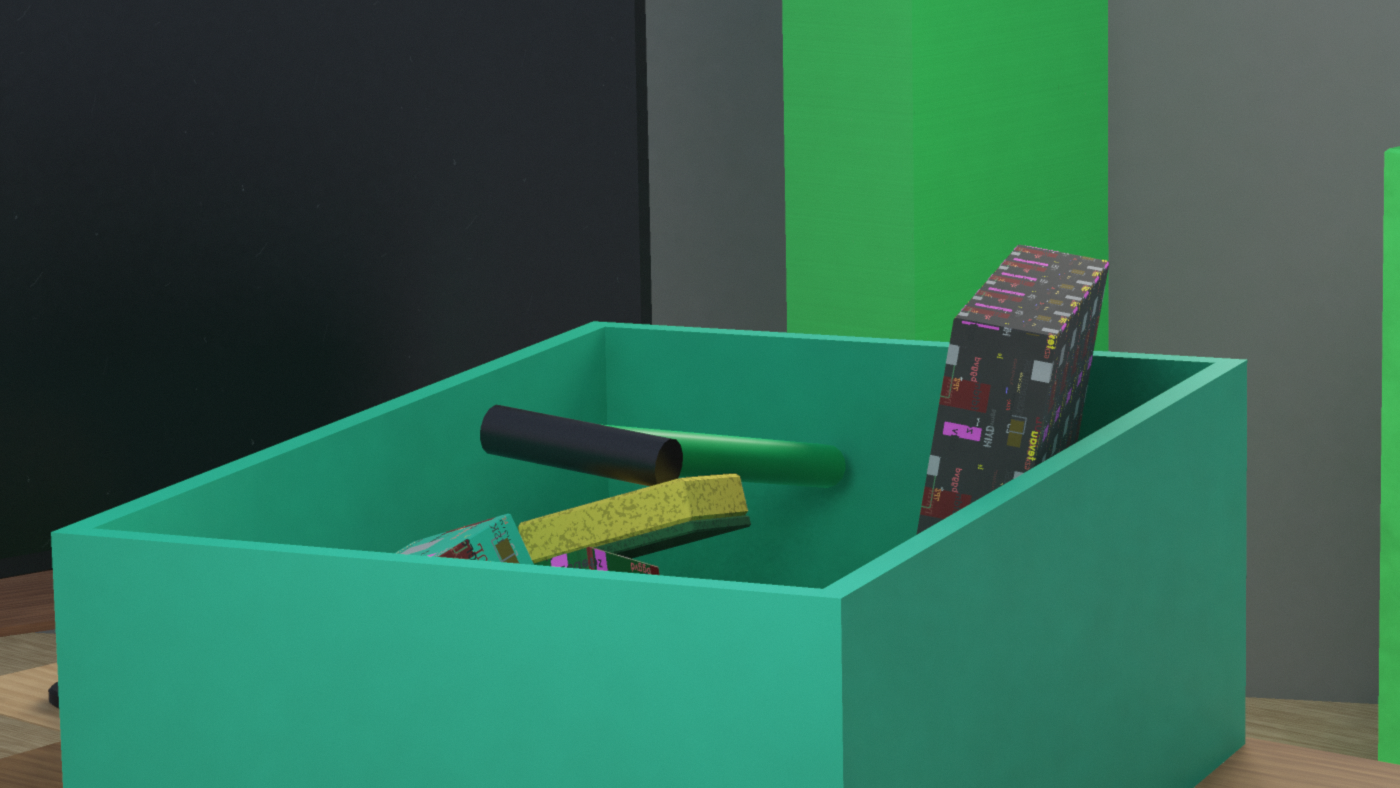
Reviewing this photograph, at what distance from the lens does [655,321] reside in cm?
609.5

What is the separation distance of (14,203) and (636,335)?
371 mm

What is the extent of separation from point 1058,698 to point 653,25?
3.855 metres

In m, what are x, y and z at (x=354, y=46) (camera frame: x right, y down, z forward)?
(-0.203, -0.204, 2.640)

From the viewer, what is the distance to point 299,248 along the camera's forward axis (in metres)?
2.635

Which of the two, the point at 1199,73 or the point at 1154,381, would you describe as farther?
the point at 1199,73

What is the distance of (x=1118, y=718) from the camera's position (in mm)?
2315

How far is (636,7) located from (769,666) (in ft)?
2.877

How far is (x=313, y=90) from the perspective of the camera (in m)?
2.626

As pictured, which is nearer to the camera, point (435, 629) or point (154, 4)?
point (435, 629)

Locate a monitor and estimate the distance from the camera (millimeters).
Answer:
(291, 222), 2629 millimeters

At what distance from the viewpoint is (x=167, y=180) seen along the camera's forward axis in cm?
257.2

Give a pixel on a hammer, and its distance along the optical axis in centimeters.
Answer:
(654, 451), 230.6 centimeters

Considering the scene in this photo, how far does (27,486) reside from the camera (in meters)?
2.542

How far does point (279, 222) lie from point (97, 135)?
135 millimetres

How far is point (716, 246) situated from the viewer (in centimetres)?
605.1

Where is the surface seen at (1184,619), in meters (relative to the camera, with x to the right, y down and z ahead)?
(0.260, 0.121, 2.409)

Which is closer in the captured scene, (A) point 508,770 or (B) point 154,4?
(A) point 508,770

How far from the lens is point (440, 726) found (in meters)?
2.042
